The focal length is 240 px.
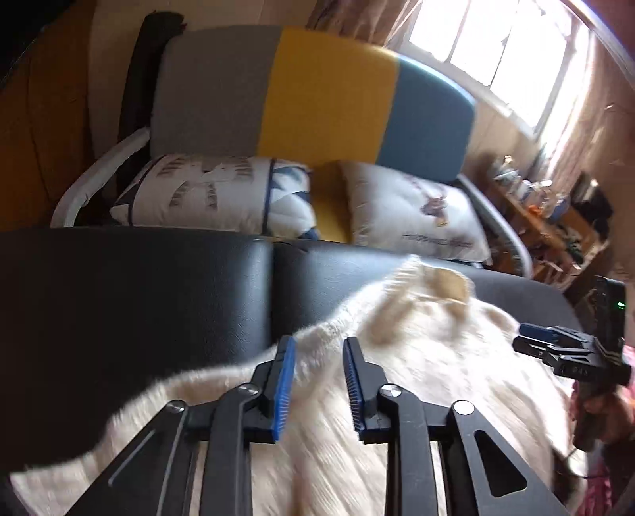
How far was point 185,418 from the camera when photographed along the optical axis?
0.204 ft

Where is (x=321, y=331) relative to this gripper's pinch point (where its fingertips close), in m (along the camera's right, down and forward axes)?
(0.003, 0.008, 0.062)

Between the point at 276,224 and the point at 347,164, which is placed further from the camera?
the point at 347,164

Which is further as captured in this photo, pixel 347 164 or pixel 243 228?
pixel 347 164

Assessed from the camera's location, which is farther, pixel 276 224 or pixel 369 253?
pixel 276 224

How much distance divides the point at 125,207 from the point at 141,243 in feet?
1.025

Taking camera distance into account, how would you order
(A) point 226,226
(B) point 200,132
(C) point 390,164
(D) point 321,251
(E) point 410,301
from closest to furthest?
(E) point 410,301 < (D) point 321,251 < (A) point 226,226 < (B) point 200,132 < (C) point 390,164

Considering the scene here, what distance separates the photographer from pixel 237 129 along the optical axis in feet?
1.992

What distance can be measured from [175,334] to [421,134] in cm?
88.1

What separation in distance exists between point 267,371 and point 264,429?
0.095 feet

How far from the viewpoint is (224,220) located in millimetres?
477

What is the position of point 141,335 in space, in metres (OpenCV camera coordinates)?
(-0.163, 0.053, 0.178)

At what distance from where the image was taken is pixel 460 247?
66.8cm

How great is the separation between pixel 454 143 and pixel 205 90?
87.2 centimetres

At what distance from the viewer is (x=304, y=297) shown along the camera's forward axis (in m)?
0.253

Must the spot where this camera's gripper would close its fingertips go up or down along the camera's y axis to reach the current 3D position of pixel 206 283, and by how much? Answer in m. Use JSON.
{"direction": "up", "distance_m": 0.028}

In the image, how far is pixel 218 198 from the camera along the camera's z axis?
47.4 cm

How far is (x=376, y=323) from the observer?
0.218m

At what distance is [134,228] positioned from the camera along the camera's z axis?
0.254 meters

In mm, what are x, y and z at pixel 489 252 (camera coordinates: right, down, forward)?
(611, -90, 705)

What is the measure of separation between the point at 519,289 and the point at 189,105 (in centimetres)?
99.4

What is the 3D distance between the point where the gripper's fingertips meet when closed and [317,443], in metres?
0.073

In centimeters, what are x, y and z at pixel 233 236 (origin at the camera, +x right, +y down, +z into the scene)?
(-10.2, -5.0, 28.4)

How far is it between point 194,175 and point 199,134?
0.240 metres

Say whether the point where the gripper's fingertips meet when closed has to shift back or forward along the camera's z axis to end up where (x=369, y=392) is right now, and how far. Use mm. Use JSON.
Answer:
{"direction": "back", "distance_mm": 52}

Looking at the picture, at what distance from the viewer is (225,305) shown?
0.225 m

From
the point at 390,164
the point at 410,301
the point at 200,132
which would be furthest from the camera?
the point at 390,164
